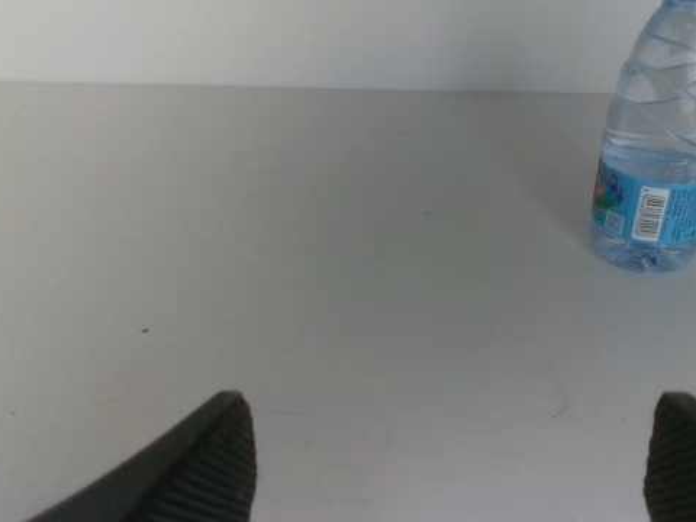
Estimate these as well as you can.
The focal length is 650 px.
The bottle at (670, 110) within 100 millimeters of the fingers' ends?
no
